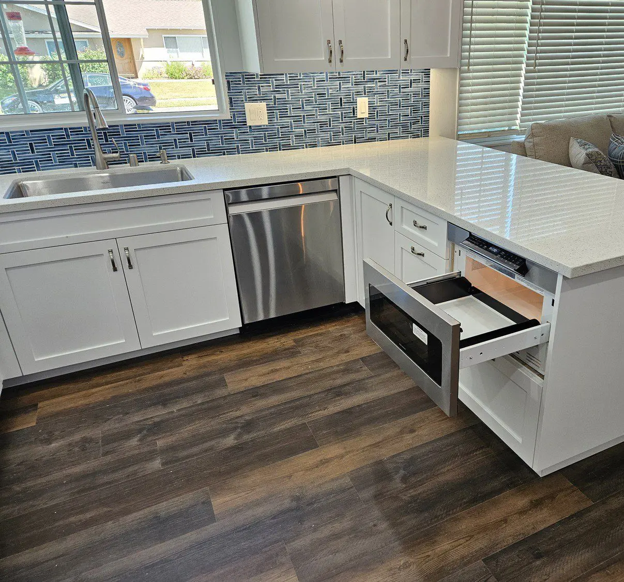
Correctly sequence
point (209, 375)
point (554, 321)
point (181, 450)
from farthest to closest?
point (209, 375) → point (181, 450) → point (554, 321)

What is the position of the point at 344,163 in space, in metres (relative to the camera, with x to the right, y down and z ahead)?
(0.17, -0.68, 2.54)

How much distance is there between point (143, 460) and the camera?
187 centimetres

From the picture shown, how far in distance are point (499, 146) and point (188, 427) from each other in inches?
108

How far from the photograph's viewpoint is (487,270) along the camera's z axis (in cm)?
175

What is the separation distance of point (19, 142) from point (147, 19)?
934 mm

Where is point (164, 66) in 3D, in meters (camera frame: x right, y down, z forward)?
(-0.82, -1.25, 2.66)

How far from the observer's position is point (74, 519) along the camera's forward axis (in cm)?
162

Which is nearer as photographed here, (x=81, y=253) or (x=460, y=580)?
(x=460, y=580)

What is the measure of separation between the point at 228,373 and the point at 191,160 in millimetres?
1252

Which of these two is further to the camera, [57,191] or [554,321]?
[57,191]

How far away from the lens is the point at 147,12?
2543 mm

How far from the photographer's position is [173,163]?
2.68 meters

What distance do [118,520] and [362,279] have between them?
1.68m

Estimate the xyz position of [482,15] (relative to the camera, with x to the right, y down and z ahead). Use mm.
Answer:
(1047, -1691, 2926)

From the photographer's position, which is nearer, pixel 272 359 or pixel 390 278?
pixel 390 278

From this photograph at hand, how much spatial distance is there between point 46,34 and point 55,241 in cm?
117

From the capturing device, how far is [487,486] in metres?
1.64

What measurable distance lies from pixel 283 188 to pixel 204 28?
3.56 ft

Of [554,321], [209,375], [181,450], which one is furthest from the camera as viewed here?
[209,375]

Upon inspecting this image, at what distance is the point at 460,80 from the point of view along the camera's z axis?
3.02m

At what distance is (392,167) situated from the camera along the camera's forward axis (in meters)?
2.39

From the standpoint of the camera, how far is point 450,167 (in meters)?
2.30
